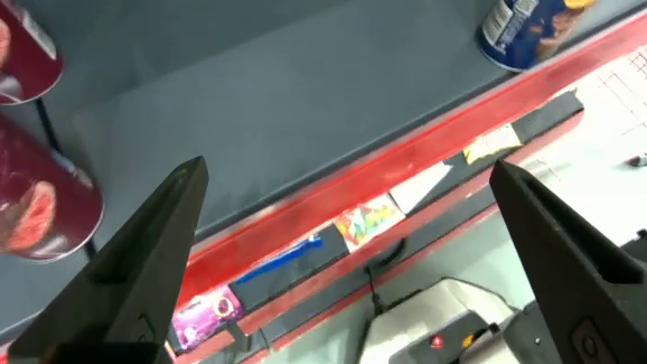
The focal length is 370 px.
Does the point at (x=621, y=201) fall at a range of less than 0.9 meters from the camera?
No
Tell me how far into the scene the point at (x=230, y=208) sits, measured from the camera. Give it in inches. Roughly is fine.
10 inches
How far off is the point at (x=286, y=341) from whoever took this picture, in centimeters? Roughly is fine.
102 centimeters
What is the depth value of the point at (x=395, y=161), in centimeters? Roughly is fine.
29 centimeters
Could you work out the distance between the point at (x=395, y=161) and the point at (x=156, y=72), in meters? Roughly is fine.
0.21 meters
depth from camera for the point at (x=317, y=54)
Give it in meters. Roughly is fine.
0.32 meters
